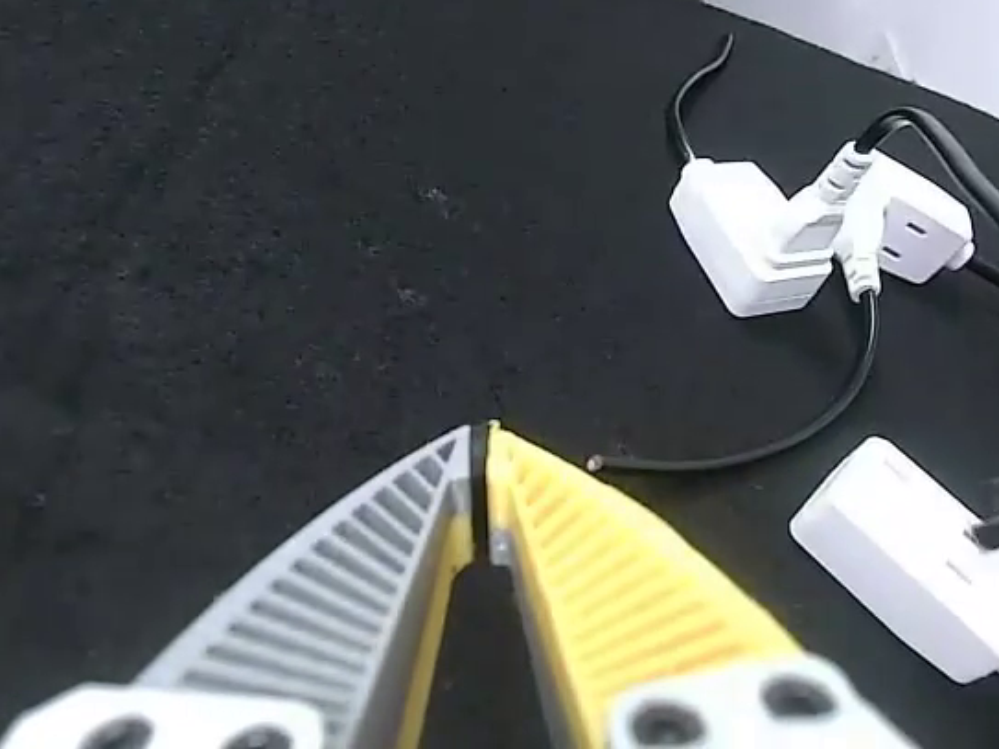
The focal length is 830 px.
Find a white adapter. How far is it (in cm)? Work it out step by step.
Location: (880, 523)
Edges: (887, 624), (970, 533)
Size in the image = √((970 - 887)² + (624 - 533)²) = 123 px
Physical size ≈ 2.8 cm
Depth = focal length × physical size / size in the image = 830 × 2.8 / 123 = 18.9 cm
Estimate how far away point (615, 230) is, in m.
0.25
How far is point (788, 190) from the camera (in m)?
0.30
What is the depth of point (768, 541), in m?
0.20
